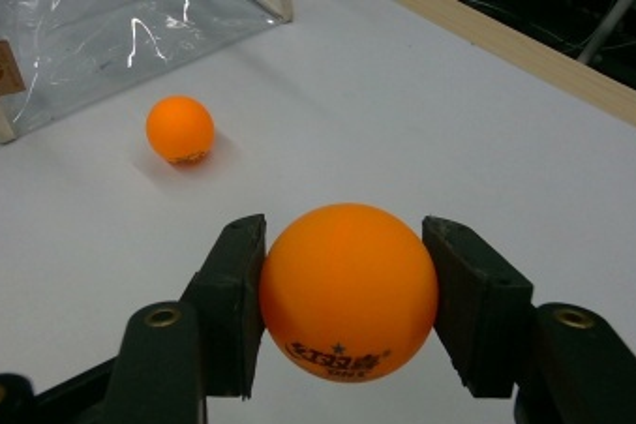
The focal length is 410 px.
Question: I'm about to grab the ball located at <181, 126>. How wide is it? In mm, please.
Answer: 38mm

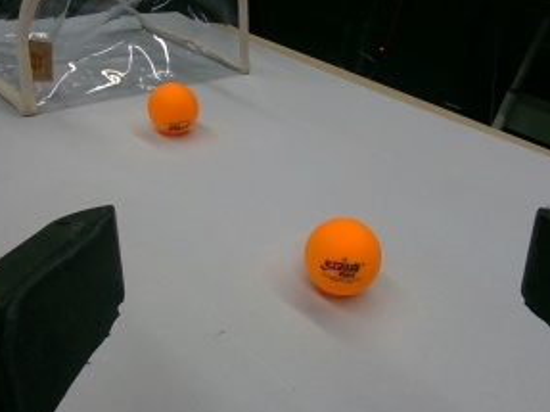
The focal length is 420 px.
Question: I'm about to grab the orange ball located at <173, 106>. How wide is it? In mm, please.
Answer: 39mm

